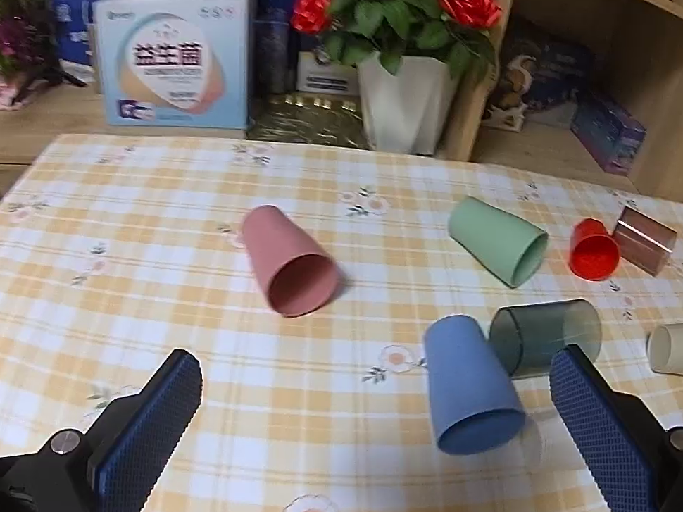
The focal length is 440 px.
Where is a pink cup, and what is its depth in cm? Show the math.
Pixel: (299, 277)
Edges: (264, 205), (314, 310)
Span in the image = sqrt((314 - 264)**2 + (310 - 205)**2) = 116 px
True span ~ 11.6 cm
Depth = focal length * true span / span in the image = 440 * 11.6 / 116 = 44.0 cm
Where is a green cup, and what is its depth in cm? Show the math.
Pixel: (503, 242)
Edges: (478, 261), (515, 215)
Span in the image = sqrt((515 - 478)**2 + (261 - 215)**2) = 59 px
True span ~ 6.5 cm
Depth = focal length * true span / span in the image = 440 * 6.5 / 59 = 48.5 cm
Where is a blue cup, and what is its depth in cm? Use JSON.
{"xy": [475, 404], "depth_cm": 27.8}
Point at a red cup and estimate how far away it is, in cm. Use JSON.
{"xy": [593, 258], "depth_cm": 50.5}
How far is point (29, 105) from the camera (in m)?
0.724
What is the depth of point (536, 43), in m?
0.748
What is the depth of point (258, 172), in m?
0.574
